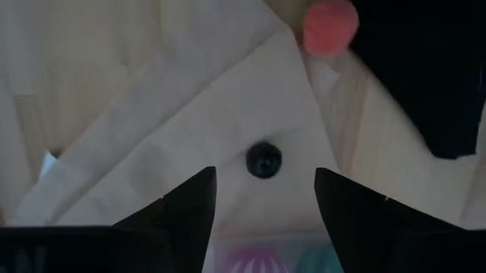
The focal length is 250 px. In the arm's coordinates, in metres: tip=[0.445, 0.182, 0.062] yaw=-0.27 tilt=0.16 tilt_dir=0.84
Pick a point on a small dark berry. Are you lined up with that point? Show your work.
Small dark berry: pixel (264, 160)
Where the gripper would land: (254, 151)
Error right in the picture: about 0.007 m
Error up in the picture: about -0.005 m
Picture right, in the arm's axes = (cos(yaw), sin(yaw)) = (cos(-0.27), sin(-0.27)) = (0.964, -0.267)
Picture up, in the arm's axes = (-sin(yaw), cos(yaw)) = (0.267, 0.964)
Move = error right * picture right + error up * picture up = 0.007 * (0.964, -0.267) + (-0.005) * (0.267, 0.964) = (0.005, -0.007) m
Target = tip + move = (0.445, 0.182) + (0.005, -0.007) = (0.450, 0.175) m
Distance to move = sqrt(0.005^2 + (-0.007)^2) = 0.009 m
Lined up (within 0.02 m)? 0.009 < 0.02, so yes
